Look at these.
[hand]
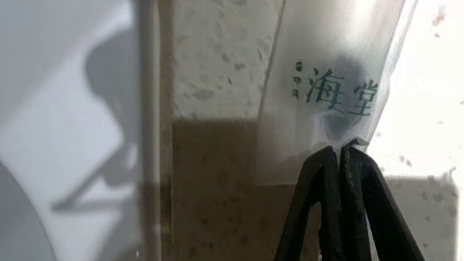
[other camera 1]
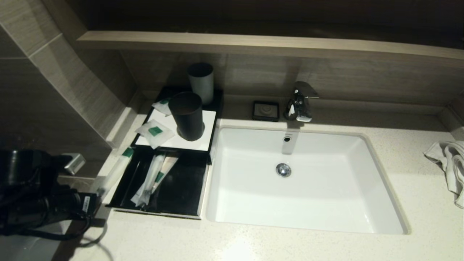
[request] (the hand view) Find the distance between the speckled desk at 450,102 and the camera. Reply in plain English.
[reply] Looks like 0.125 meters.
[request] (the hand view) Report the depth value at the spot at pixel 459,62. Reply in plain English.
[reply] It's roughly 0.123 meters from the lens.
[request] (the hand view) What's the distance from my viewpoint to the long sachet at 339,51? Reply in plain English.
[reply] 0.122 meters or so.
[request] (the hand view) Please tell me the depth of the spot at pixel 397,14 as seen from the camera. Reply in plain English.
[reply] Close to 0.122 meters.
